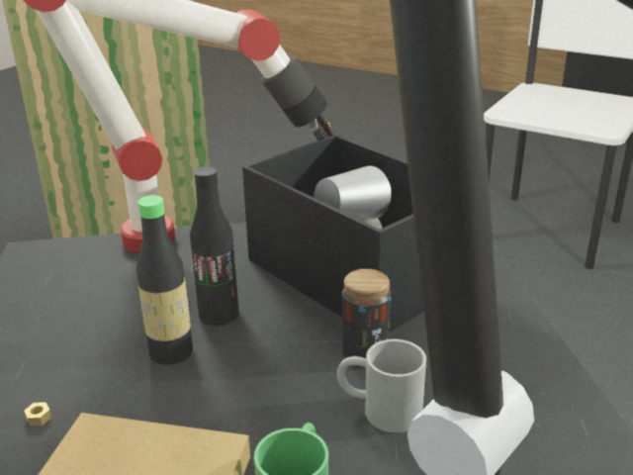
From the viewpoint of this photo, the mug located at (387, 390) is 845 mm away.
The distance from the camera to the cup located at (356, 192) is 1079 mm.
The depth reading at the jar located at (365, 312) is 933 mm.
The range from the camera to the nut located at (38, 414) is 891 mm.
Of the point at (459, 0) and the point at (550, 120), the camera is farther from the point at (550, 120).
